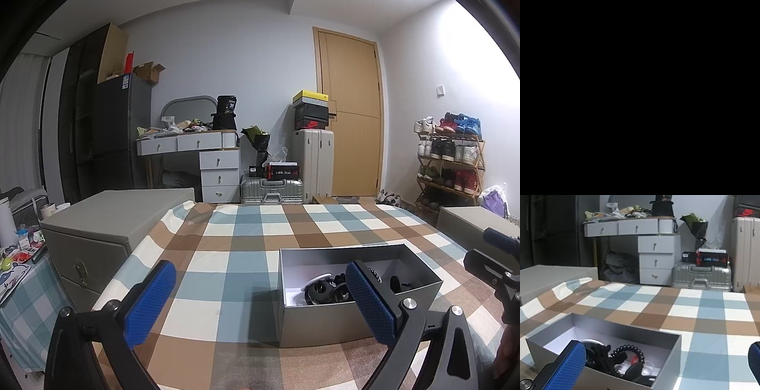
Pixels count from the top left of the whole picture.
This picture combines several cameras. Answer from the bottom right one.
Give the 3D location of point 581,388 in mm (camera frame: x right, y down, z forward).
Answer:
(-67, 105, 192)

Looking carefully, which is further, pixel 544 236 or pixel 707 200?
pixel 544 236

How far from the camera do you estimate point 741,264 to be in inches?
57.17

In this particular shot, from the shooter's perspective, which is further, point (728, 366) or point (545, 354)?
point (728, 366)

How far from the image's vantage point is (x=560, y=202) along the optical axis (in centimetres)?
189.9

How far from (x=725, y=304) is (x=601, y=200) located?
88.96 inches

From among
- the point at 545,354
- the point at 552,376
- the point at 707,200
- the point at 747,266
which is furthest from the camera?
the point at 707,200

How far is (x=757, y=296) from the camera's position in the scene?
495 mm

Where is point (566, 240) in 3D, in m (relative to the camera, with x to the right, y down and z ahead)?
(-0.834, -0.560, 2.015)

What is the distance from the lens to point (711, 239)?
1951mm

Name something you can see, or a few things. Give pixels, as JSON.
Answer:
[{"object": "black bead bracelet", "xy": [628, 351]}]

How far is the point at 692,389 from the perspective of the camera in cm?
21.4

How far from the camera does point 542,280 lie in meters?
0.59

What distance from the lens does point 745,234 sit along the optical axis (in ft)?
4.48

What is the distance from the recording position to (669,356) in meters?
0.19

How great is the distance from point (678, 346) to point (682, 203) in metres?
2.04

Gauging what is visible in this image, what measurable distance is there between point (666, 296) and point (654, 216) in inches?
54.44

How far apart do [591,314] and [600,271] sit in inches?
69.81
